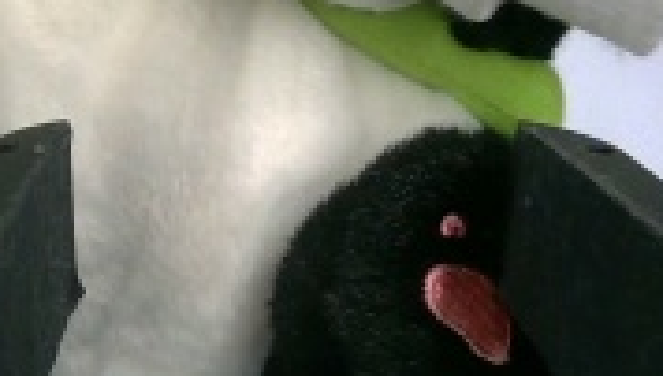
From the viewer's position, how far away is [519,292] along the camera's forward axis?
0.096 metres

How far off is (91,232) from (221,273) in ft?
0.065

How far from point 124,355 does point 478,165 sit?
6.0 cm

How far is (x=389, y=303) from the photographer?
0.112 meters

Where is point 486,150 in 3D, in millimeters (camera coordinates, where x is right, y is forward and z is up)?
(22, 121, 6)

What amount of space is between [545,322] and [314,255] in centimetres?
3.5

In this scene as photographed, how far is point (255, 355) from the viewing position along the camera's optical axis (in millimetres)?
125

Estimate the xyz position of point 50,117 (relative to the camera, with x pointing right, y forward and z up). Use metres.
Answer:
(-0.041, 0.113, 0.010)

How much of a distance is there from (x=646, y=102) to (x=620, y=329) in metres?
0.193

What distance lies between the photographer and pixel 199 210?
0.117m

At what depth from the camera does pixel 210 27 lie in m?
0.119

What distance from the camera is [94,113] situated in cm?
11.6

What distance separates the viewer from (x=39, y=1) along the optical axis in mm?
115

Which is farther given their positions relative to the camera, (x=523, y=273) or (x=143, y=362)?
(x=143, y=362)

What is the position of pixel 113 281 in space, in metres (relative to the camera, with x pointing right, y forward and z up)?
(-0.032, 0.117, -0.014)

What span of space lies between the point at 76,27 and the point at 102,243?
0.032m

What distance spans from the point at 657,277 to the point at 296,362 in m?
0.058

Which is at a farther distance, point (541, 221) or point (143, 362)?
point (143, 362)

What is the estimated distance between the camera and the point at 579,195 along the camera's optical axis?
8.4 centimetres

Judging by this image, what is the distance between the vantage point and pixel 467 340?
108 mm

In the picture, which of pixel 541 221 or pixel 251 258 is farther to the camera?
pixel 251 258
